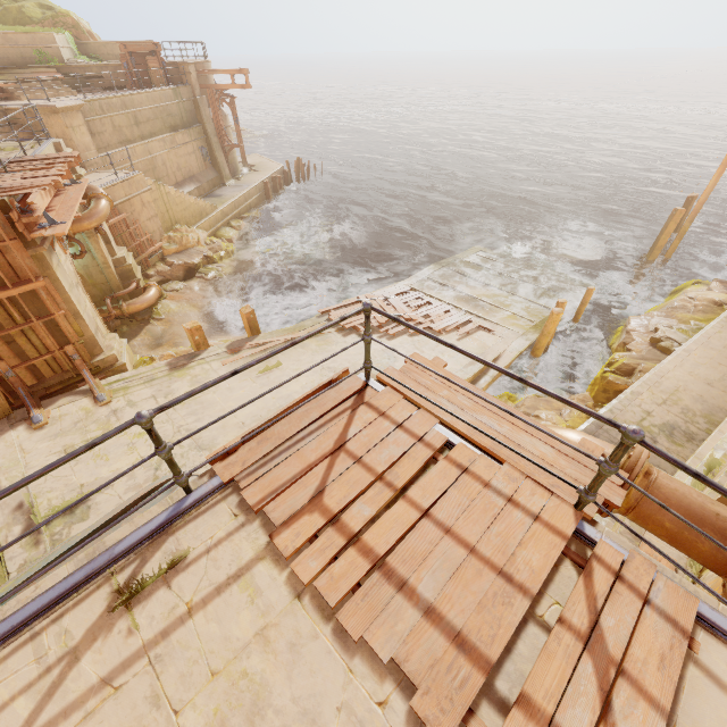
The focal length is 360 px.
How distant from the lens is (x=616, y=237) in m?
24.6

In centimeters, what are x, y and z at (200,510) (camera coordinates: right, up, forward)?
(-131, -118, 292)

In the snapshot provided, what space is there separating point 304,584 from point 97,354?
1020 cm

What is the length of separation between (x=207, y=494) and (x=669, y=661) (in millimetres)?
3252

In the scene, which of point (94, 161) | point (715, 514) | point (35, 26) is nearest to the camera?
point (715, 514)

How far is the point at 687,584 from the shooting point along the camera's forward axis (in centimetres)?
246

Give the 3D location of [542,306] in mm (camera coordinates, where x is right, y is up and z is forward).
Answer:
(8129, 2606, 16516)

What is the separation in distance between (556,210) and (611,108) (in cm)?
6956

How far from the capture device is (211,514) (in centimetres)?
289

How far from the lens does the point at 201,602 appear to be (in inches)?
95.6

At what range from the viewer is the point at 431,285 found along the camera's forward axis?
18000 mm

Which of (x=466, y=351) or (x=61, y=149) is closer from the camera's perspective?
(x=466, y=351)

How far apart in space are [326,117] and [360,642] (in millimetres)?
83886

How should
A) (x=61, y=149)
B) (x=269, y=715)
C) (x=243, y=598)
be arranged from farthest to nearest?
(x=61, y=149)
(x=243, y=598)
(x=269, y=715)

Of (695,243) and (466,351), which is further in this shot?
(695,243)

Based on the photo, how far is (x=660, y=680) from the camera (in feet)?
6.75

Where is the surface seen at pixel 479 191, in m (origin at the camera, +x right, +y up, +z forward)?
(10.54, 15.58, 32.91)

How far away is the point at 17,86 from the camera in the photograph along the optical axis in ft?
59.4

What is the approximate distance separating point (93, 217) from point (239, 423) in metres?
9.06

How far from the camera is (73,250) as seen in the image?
13117 mm

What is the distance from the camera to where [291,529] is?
8.97 feet

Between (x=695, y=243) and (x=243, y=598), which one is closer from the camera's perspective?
(x=243, y=598)

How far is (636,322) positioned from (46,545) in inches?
700
